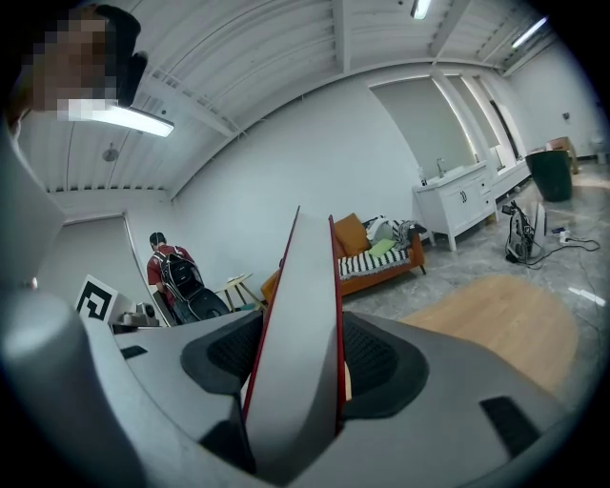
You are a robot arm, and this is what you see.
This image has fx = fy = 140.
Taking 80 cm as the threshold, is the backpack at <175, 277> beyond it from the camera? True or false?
True
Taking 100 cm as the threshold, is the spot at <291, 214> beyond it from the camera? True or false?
True
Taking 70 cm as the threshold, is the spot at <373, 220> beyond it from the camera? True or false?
True
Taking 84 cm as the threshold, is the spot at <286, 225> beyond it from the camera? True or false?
True
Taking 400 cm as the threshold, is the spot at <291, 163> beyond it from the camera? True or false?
False
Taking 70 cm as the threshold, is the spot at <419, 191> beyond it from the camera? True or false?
True
